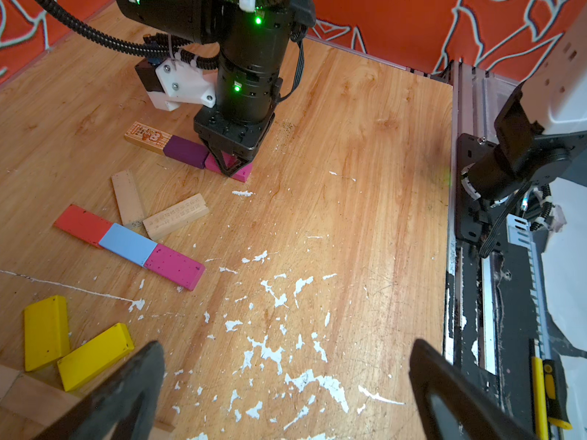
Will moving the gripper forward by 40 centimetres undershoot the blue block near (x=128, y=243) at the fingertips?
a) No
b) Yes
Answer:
a)
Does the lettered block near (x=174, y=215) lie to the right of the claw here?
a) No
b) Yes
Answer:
a)
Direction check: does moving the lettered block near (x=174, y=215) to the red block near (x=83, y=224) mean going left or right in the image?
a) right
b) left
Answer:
b)
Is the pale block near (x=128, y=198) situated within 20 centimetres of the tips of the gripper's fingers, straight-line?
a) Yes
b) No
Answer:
b)
